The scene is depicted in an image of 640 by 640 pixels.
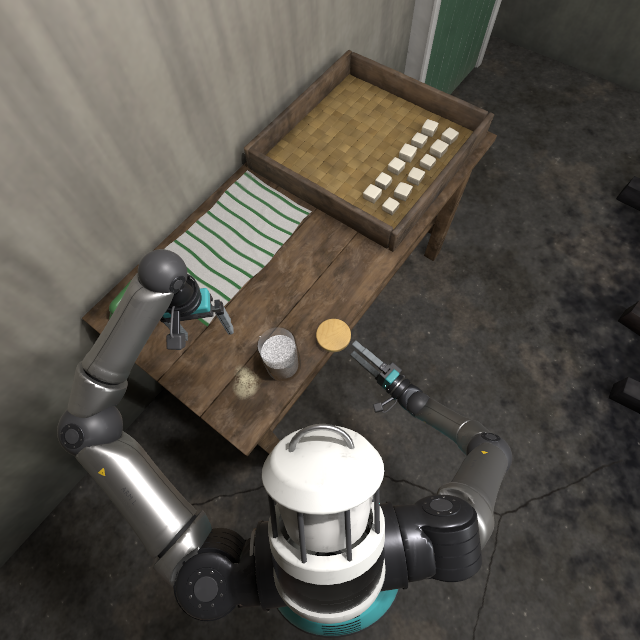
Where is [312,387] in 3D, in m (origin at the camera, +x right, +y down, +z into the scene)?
(-0.035, 0.313, 1.958)

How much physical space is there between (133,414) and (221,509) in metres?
0.58

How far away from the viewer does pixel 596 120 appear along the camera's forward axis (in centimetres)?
257.4

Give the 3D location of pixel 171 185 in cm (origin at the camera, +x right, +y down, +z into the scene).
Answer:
(-46.4, -42.0, 132.0)

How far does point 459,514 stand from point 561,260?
77.54 inches

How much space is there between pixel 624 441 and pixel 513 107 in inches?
80.09

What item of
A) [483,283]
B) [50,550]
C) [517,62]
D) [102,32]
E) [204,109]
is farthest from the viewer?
[517,62]

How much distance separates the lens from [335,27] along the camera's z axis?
1.55 meters

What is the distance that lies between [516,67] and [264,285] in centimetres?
260.6

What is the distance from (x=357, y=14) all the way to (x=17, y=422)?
1879 millimetres

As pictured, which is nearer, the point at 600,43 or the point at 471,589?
the point at 471,589

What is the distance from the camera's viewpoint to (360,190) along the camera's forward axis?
56.70 inches

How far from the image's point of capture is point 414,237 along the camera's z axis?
4.500ft

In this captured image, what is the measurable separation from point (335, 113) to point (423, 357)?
112.4cm

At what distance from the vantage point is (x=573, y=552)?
5.406ft

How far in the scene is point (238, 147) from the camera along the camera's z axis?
4.852 ft

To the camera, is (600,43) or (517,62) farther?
(517,62)

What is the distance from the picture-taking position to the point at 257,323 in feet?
4.16

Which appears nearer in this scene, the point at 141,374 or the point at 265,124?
the point at 265,124

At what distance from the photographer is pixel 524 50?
9.386 feet

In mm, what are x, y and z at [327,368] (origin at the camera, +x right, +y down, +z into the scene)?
(35, 229, 1993)

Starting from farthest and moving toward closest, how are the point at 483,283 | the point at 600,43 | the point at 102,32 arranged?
the point at 600,43, the point at 483,283, the point at 102,32

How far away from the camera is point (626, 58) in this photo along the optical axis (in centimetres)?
256.6
